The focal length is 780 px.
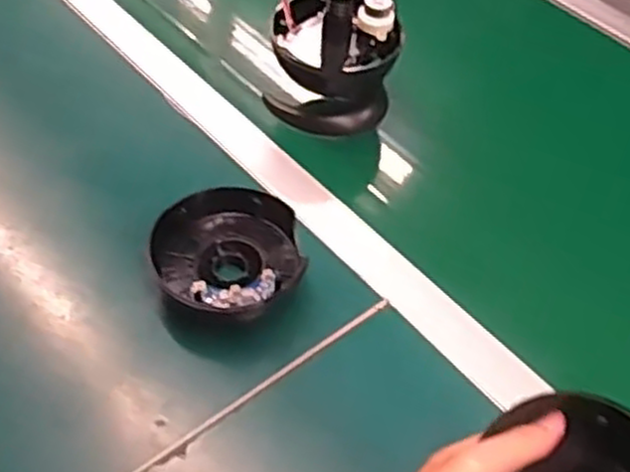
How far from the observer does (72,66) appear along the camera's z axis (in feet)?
2.55

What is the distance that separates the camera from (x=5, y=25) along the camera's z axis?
2.610ft

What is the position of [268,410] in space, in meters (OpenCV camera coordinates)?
(-0.032, 0.120, 0.529)

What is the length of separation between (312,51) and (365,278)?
0.766ft

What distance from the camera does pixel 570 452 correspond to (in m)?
0.42

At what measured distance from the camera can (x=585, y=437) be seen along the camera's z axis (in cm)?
41.8

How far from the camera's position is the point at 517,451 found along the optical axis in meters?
0.41

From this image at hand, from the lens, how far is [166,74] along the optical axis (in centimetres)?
76.1

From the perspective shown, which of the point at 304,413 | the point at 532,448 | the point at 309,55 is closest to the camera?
the point at 532,448

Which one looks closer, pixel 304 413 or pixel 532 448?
pixel 532 448

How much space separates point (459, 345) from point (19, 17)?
22.17 inches

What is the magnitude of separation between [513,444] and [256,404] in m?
0.19

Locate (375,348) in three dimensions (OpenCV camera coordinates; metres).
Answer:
(0.043, 0.082, 0.564)

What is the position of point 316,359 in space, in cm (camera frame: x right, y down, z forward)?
(0.1, 8.8, 55.3)

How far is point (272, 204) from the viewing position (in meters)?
0.60

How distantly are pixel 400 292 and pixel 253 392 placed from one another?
0.472 ft

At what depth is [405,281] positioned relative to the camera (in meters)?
0.61

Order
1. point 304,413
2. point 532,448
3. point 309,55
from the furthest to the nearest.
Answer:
point 309,55, point 304,413, point 532,448

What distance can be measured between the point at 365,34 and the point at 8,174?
352 mm

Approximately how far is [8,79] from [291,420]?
479 mm

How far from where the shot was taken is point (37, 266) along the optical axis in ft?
2.00

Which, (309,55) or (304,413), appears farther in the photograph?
(309,55)
